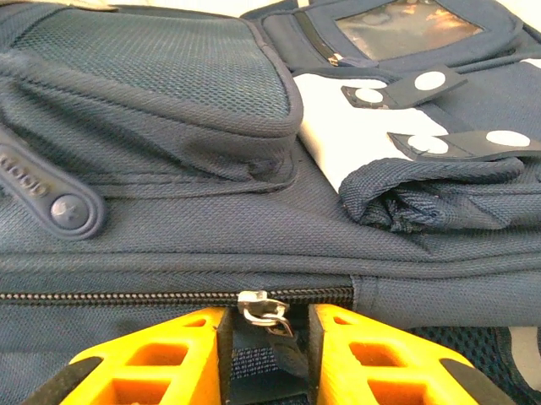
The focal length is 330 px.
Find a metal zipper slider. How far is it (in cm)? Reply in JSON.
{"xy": [260, 305], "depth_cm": 8.8}
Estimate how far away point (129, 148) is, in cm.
8.7
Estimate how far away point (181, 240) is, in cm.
8.9
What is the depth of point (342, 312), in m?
0.08
